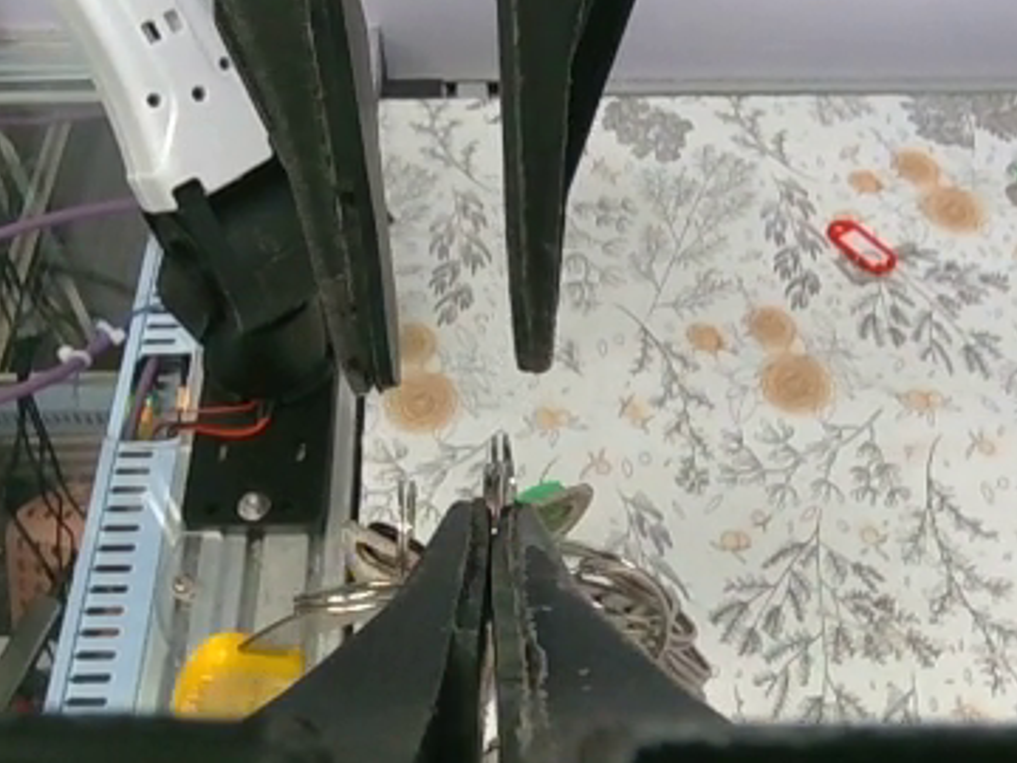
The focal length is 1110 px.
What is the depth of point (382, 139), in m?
0.715
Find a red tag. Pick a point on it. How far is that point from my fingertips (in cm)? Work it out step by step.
Where the fingertips would meet: pixel (496, 524), depth ≈ 14.9 cm
Red tag: pixel (851, 238), depth ≈ 66.3 cm
Forward = object depth - fingertip depth = 66.3 - 14.9 = 51.4 cm
Right of the fingertips ≈ 21.1 cm
Down from the fingertips ≈ -10.7 cm
Total distance = sqrt(forward^2 + right^2 + down^2) = sqrt(51.4^2 + 21.1^2 + (-10.7)^2) = 56.6 cm
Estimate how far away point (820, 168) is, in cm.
70.4
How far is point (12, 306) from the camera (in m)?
0.641
